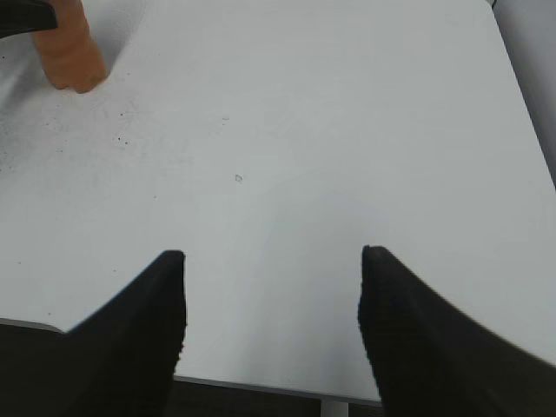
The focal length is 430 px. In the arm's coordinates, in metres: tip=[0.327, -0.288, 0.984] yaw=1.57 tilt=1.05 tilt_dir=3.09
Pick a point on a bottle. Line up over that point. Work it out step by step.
Bottle: at (68, 51)
Where the gripper would land: (243, 414)
Offset right in the picture ≈ -0.184 m
Offset up in the picture ≈ 0.319 m
Picture right, in the arm's axes = (cos(yaw), sin(yaw)) = (cos(1.57), sin(1.57)) = (0.001, 1.000)
Picture up, in the arm's axes = (-sin(yaw), cos(yaw)) = (-1.000, 0.001)
Move = offset right × picture right + offset up × picture up = -0.184 × (0.001, 1.000) + 0.319 × (-1.000, 0.001) = (-0.319, -0.184) m
Target = tip + move = (0.327, -0.288) + (-0.319, -0.184) = (0.008, -0.472) m
Length of the move = √((-0.319)² + (-0.184)²) = 0.368 m
Already lined up (within 0.02 m)? 0.368 ≥ 0.02, so no
